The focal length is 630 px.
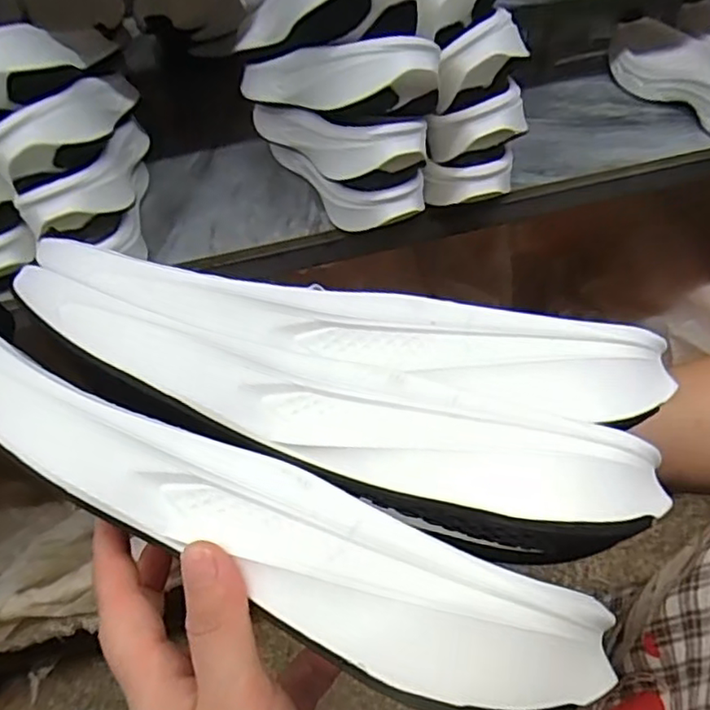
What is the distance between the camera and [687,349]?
1.117 metres

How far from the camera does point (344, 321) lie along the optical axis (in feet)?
0.891

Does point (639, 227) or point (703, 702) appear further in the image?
point (639, 227)

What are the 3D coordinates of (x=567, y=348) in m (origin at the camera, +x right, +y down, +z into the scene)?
(0.085, -0.002, 0.252)

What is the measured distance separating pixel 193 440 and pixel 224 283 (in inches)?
2.75

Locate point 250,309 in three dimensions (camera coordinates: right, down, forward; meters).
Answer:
(-0.044, -0.019, 0.266)

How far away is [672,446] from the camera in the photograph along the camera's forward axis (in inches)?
13.11

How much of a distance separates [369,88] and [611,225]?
3.362 ft

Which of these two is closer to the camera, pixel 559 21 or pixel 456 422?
pixel 456 422

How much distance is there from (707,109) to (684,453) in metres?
0.530

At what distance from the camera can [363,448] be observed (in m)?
0.242

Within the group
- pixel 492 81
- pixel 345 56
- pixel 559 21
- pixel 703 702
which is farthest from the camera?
pixel 559 21

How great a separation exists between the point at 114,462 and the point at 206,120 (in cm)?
81.2

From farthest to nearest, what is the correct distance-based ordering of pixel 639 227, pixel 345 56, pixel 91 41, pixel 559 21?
pixel 639 227
pixel 559 21
pixel 91 41
pixel 345 56

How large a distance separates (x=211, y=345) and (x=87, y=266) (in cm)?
7.1

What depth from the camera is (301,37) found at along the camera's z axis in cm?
50.6

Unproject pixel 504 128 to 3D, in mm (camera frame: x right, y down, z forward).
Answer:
(128, -195, 541)

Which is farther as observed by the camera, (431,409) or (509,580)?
(431,409)

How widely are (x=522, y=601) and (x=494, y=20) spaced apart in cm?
46.7

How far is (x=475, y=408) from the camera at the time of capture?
24.3cm

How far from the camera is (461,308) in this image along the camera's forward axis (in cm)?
26.4

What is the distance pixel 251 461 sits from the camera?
0.230 metres

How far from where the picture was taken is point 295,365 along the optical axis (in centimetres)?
25.5
